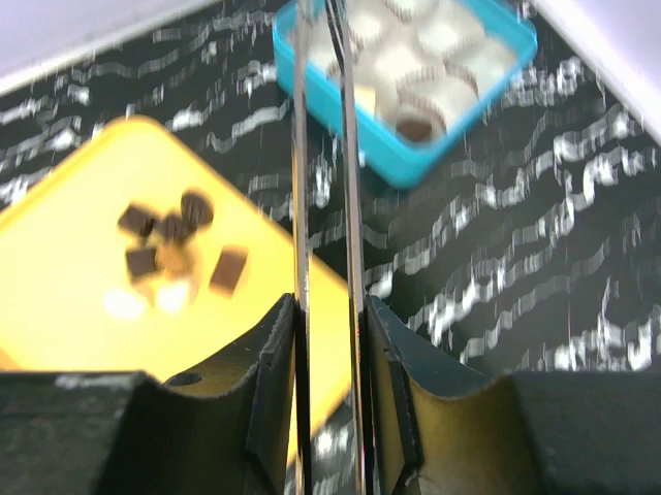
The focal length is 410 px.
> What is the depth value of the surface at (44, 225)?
Roughly 0.342 metres.
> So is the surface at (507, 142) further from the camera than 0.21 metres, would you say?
yes
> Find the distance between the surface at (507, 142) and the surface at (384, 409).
I get 0.382 metres.
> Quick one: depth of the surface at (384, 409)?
Somewhere near 0.090 metres.
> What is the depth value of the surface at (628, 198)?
The depth is 0.399 metres.
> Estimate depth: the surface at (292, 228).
About 0.359 metres from the camera.
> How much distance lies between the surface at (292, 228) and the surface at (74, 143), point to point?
Straight line: 0.215 metres.
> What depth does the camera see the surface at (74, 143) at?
The depth is 0.366 metres.
